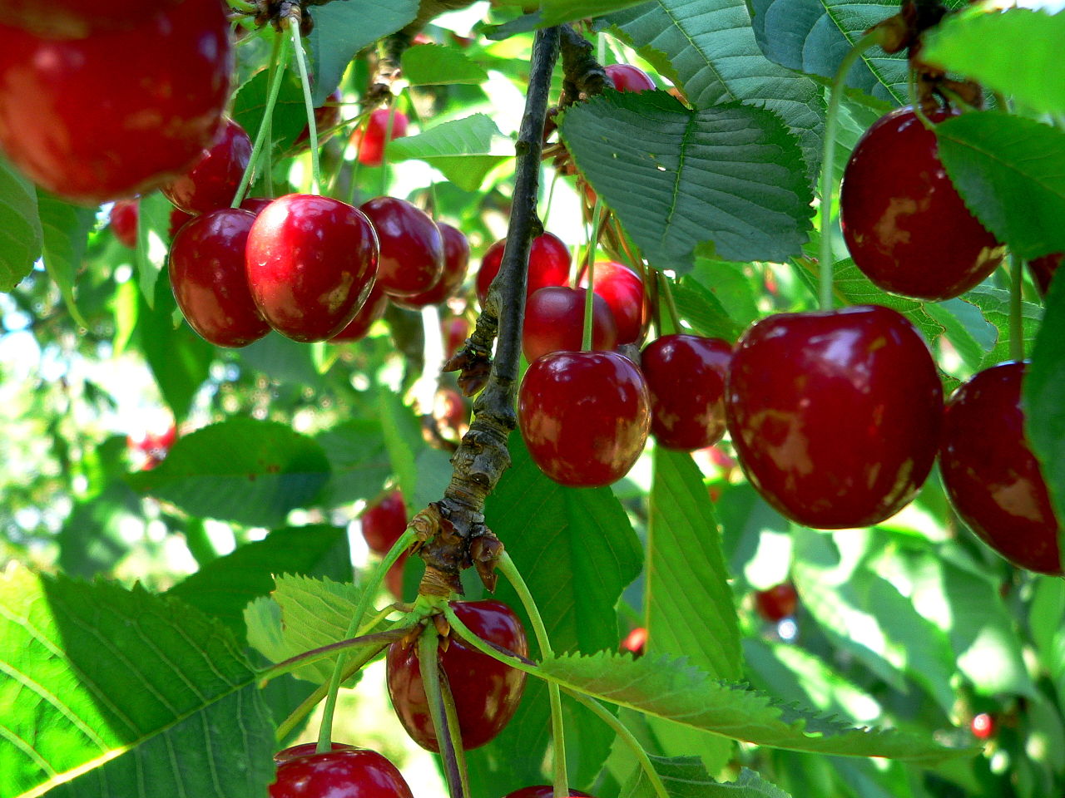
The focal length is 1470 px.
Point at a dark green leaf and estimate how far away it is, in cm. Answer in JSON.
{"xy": [692, 177], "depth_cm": 19.7}
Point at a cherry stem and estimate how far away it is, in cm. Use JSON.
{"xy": [831, 160], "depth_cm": 17.9}
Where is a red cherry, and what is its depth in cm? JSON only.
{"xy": [834, 414], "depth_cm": 16.8}
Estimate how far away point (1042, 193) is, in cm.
16.7
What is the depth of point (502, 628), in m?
0.215
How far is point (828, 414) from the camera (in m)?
0.169
